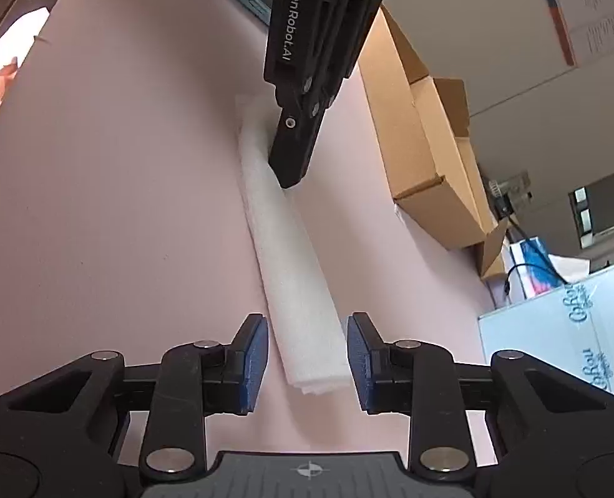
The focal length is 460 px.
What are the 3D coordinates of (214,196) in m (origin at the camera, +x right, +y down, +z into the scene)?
(-0.042, -0.024, 0.209)

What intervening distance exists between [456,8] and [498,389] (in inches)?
74.42

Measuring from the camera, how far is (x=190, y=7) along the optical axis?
242 millimetres

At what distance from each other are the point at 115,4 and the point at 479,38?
192.3 centimetres

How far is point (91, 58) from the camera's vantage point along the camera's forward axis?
17.1cm

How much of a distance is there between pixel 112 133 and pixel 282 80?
2.90 inches

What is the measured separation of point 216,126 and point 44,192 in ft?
0.356

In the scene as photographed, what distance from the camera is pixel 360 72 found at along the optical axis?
0.489 m

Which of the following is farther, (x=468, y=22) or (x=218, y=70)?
(x=468, y=22)

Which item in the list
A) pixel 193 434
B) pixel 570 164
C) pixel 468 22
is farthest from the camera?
pixel 570 164

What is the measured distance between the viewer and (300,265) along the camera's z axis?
0.212m

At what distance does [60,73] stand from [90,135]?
30 mm

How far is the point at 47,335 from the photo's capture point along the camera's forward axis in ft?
0.400

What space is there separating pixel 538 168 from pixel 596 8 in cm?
118.4

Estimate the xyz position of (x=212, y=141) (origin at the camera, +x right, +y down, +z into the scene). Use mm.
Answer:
(-46, -52, 220)

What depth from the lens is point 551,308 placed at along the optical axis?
1.643 feet

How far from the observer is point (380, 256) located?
350 mm

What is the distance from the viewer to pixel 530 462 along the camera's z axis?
0.170 ft

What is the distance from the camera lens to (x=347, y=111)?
1.319 feet

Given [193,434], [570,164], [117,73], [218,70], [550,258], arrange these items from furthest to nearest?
1. [570,164]
2. [550,258]
3. [218,70]
4. [117,73]
5. [193,434]

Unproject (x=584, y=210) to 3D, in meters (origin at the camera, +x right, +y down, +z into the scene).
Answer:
(2.136, -0.257, 3.133)

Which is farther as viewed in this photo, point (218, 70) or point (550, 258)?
point (550, 258)

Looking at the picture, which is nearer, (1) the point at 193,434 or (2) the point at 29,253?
(1) the point at 193,434
